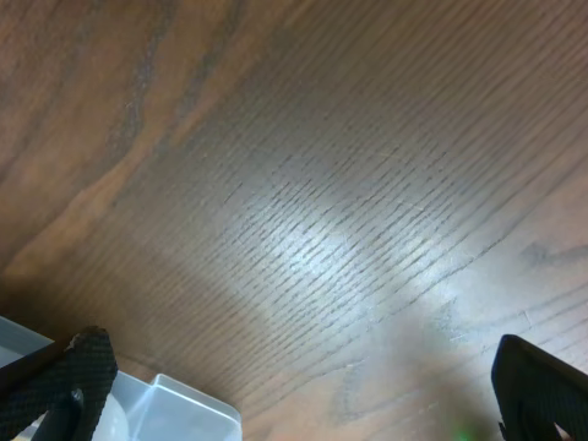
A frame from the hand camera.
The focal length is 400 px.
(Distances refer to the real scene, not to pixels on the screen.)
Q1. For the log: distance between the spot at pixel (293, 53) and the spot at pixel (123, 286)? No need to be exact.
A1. 16cm

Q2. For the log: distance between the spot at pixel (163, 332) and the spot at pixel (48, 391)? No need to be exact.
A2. 18cm

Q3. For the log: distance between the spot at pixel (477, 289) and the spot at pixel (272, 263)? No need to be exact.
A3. 13cm

